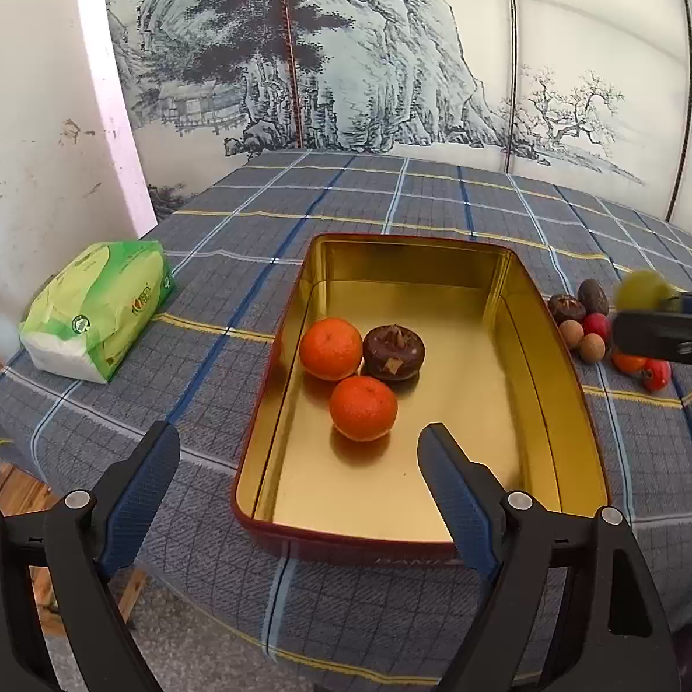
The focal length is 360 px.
1. If you scatter-plot the objects' pixel coordinates on matplotlib's default y-up axes without inverting them, which of the tangerine at x=362, y=406 or the brown fruit at x=592, y=295 is plotted higher?
a) the tangerine
b) the brown fruit
a)
2. In image coordinates where y increases downward, which object has the smaller y value: the brown fruit at x=592, y=295 or the tangerine at x=362, y=406?
a) the brown fruit
b) the tangerine
a)
3. A list of the two items meant to run from left to right was accidentally written right to left. Which item heads that mistaken list, the brown fruit at x=592, y=295 or the dark fruit at x=394, y=350?
a) the brown fruit
b) the dark fruit
a)
4. Suppose the tangerine at x=362, y=406 stays put and the brown fruit at x=592, y=295 gets nudged away from it. Seen from the camera, does the brown fruit at x=592, y=295 slide left or right?
a) left
b) right
b)
